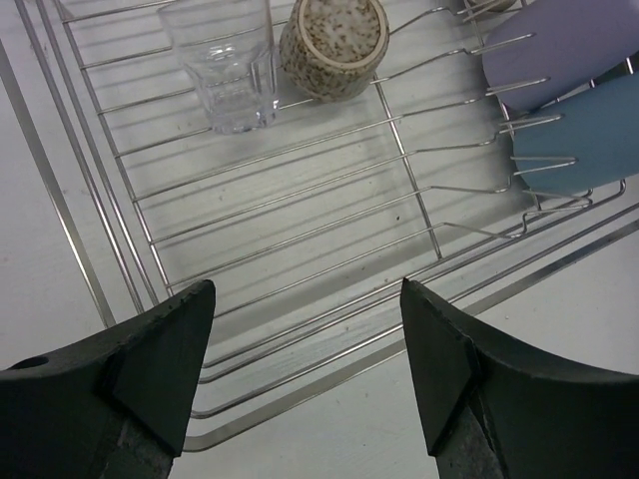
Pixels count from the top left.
Guess how far pixel <228, 118> is from the lens. Measure in centimetres.
roughly 27.4 centimeters
Guess how far pixel <187, 226> is from the lens. Measure in centimetres.
roughly 28.2 centimeters
Guess how far pixel <256, 244> is from the lens. Measure in centimetres.
roughly 29.5 centimeters
